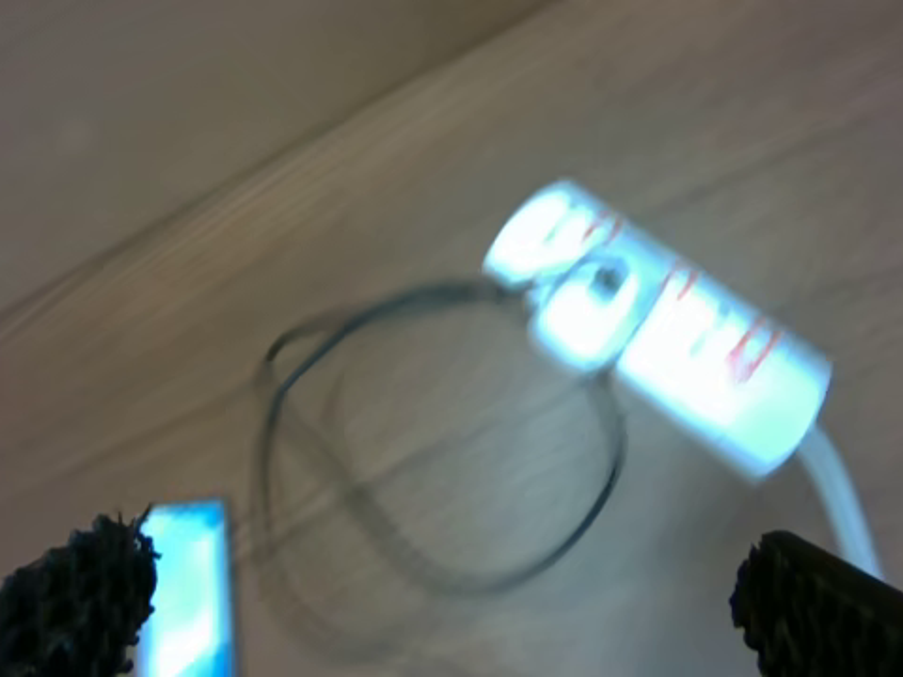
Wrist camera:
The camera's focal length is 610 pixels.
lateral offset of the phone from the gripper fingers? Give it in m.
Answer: left 0.200
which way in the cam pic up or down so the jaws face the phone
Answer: down
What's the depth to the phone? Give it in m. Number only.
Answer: 0.441
